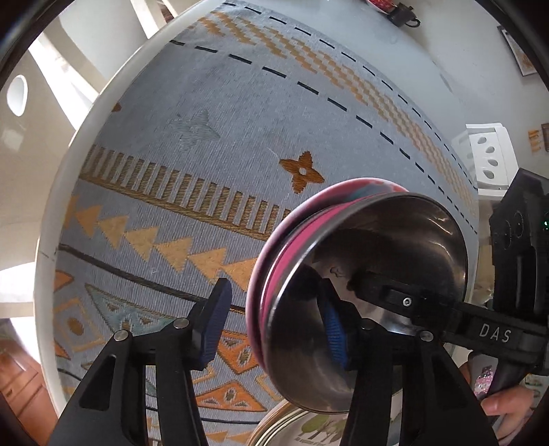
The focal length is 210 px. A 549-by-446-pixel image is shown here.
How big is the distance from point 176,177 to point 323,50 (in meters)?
0.252

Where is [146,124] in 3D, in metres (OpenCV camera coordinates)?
(-0.101, -0.083, 0.133)

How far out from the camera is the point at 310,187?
178mm

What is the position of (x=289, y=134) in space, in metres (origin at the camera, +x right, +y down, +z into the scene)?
(0.015, -0.083, 0.175)

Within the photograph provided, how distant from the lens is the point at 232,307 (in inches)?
5.91

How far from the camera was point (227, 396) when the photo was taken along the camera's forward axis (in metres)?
0.141

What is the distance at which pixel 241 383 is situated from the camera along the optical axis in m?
0.147

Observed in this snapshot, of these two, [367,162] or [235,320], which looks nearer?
[235,320]

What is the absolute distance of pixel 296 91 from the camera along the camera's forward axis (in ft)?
0.595

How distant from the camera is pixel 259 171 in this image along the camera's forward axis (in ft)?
0.537

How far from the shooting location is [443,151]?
0.292 m

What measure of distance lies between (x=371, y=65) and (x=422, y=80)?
12.3cm

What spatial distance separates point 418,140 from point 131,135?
0.372 metres

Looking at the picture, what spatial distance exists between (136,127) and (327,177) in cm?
17.2

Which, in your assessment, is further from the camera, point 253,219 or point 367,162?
point 367,162

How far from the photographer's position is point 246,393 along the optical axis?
14.7cm

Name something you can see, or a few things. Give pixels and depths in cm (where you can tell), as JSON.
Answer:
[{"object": "black cable plug", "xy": [405, 17]}, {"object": "round white table", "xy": [69, 171]}, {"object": "grey-blue woven cloth", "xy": [240, 120], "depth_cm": 16.0}]
